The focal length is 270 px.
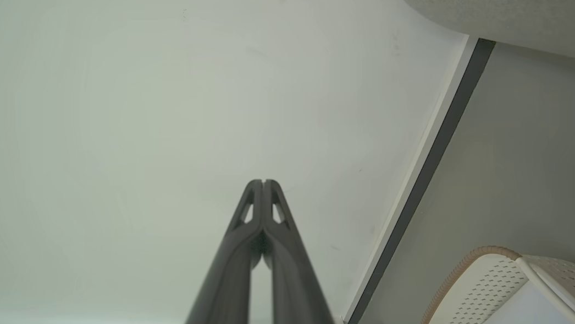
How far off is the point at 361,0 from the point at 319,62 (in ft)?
0.414

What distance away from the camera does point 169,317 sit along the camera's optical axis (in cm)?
89.5

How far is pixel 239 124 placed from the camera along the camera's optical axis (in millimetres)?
580

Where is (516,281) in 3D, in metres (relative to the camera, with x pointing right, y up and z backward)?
(0.367, -0.190, -0.430)

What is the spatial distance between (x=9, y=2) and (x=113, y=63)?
19.1cm

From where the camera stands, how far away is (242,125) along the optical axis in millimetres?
582

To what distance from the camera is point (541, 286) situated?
0.305 meters

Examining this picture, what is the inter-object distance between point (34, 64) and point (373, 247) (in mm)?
944

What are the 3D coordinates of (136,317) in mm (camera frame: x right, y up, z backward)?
(-534, -547, -874)

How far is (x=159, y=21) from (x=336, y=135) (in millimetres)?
420

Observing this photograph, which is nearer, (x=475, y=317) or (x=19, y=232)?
(x=475, y=317)

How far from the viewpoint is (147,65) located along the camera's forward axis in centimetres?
49.5

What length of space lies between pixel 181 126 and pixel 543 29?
1.823 ft

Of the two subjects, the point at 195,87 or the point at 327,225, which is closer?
the point at 195,87

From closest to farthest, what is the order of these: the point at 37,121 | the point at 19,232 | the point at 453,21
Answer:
the point at 453,21 < the point at 37,121 < the point at 19,232

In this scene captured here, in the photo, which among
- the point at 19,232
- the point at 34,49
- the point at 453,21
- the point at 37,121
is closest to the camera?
the point at 453,21

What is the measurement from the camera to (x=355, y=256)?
0.848m

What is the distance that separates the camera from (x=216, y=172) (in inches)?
24.86

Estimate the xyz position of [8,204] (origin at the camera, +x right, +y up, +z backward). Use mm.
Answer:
(-696, -104, -587)

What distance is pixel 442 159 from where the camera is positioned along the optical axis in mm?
685

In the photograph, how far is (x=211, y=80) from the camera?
526 millimetres

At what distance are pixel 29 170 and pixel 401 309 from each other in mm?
1052

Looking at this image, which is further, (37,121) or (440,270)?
(440,270)
